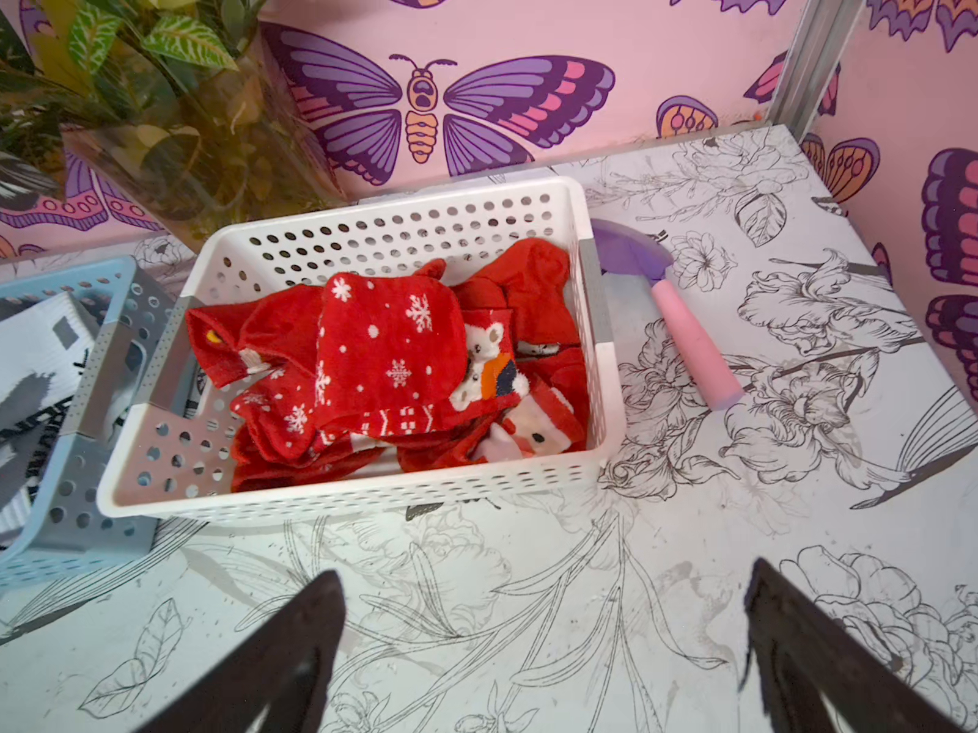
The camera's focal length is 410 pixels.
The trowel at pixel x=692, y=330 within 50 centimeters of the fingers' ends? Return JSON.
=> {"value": true}
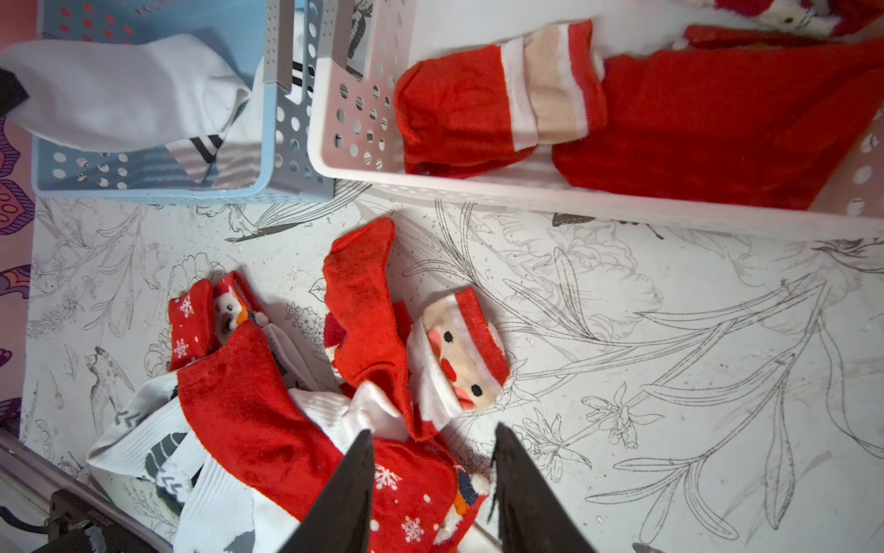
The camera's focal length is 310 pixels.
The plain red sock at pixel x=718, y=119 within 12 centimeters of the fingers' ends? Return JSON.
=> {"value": false}
